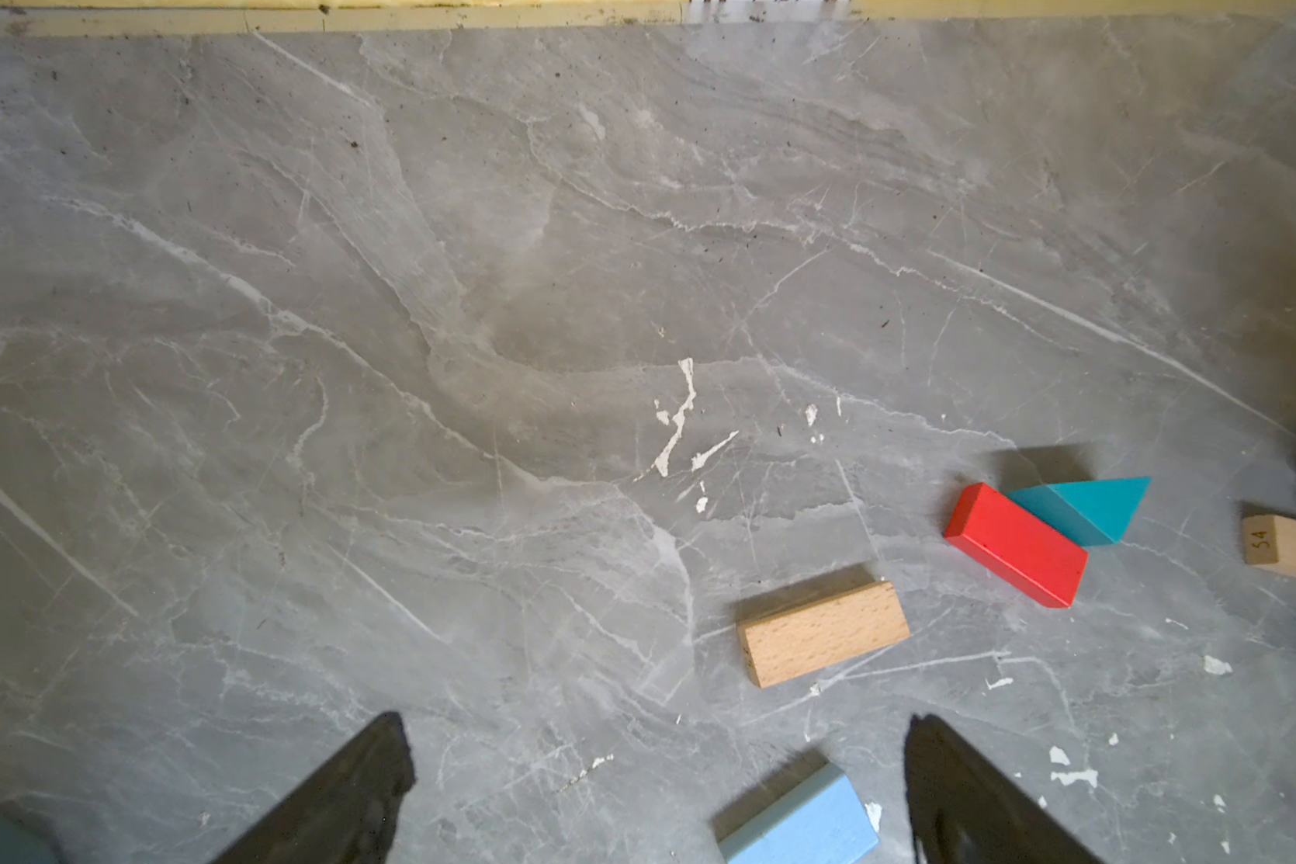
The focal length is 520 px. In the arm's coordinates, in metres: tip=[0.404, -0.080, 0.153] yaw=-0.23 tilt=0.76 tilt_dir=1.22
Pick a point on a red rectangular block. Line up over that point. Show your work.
Red rectangular block: pixel (1010, 543)
Going straight down, the gripper lands at: (612, 669)
Offset right in the picture ≈ 0.188 m
Offset up in the picture ≈ 0.052 m
Picture right, in the arm's axes = (cos(yaw), sin(yaw)) = (cos(-0.23), sin(-0.23)) = (0.974, -0.228)
Picture up, in the arm's axes = (-sin(yaw), cos(yaw)) = (0.228, 0.974)
Move = offset right × picture right + offset up × picture up = 0.188 × (0.974, -0.228) + 0.052 × (0.228, 0.974) = (0.195, 0.008) m
Goal = tip + move = (0.404, -0.080) + (0.195, 0.008) = (0.599, -0.072) m
Distance to move = √(0.195² + 0.008²) = 0.195 m
Already lined up (within 0.02 m)? 0.195 ≥ 0.02, so no
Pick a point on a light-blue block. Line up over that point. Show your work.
Light-blue block: pixel (793, 849)
Going straight down, the gripper lands at: (612, 669)
Offset right in the picture ≈ 0.073 m
Offset up in the picture ≈ -0.063 m
Picture right, in the arm's axes = (cos(yaw), sin(yaw)) = (cos(-0.23), sin(-0.23)) = (0.974, -0.228)
Picture up, in the arm's axes = (-sin(yaw), cos(yaw)) = (0.228, 0.974)
Move = offset right × picture right + offset up × picture up = 0.073 × (0.974, -0.228) + (-0.063) × (0.228, 0.974) = (0.057, -0.078) m
Goal = tip + move = (0.404, -0.080) + (0.057, -0.078) = (0.461, -0.158) m
Distance to move = √(0.057² + (-0.078)²) = 0.097 m
Already lined up (within 0.02 m)? 0.097 ≥ 0.02, so no
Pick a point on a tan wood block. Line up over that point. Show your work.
Tan wood block: pixel (803, 640)
Going straight down, the gripper lands at: (612, 669)
Offset right in the picture ≈ 0.083 m
Offset up in the picture ≈ 0.012 m
Picture right, in the arm's axes = (cos(yaw), sin(yaw)) = (cos(-0.23), sin(-0.23)) = (0.974, -0.228)
Picture up, in the arm's axes = (-sin(yaw), cos(yaw)) = (0.228, 0.974)
Move = offset right × picture right + offset up × picture up = 0.083 × (0.974, -0.228) + 0.012 × (0.228, 0.974) = (0.084, -0.007) m
Goal = tip + move = (0.404, -0.080) + (0.084, -0.007) = (0.488, -0.087) m
Distance to move = √(0.084² + (-0.007)²) = 0.084 m
Already lined up (within 0.02 m)? 0.084 ≥ 0.02, so no
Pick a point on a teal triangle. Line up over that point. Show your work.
Teal triangle: pixel (1103, 500)
Going straight down, the gripper lands at: (612, 669)
Offset right in the picture ≈ 0.227 m
Offset up in the picture ≈ 0.070 m
Picture right, in the arm's axes = (cos(yaw), sin(yaw)) = (cos(-0.23), sin(-0.23)) = (0.974, -0.228)
Picture up, in the arm's axes = (-sin(yaw), cos(yaw)) = (0.228, 0.974)
Move = offset right × picture right + offset up × picture up = 0.227 × (0.974, -0.228) + 0.070 × (0.228, 0.974) = (0.237, 0.016) m
Goal = tip + move = (0.404, -0.080) + (0.237, 0.016) = (0.641, -0.064) m
Distance to move = √(0.237² + 0.016²) = 0.238 m
Already lined up (within 0.02 m)? 0.238 ≥ 0.02, so no
